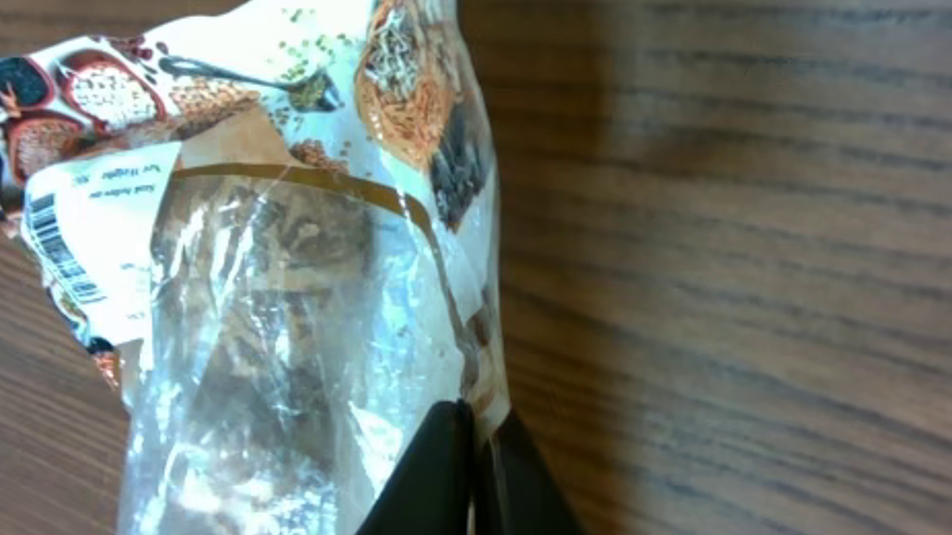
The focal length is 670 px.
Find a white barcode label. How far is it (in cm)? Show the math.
Location: (95, 196)
Endpoints: (23, 222), (149, 243)
Size in the image = sqrt((149 - 23)**2 + (243 - 222)**2) = 128 px
Actual size ~ 2.4 cm
Distance = focal length * actual size / size in the image = 670 * 2.4 / 128 = 12.6 cm
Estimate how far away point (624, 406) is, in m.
0.142
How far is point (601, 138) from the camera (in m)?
0.130
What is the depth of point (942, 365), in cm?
12.0
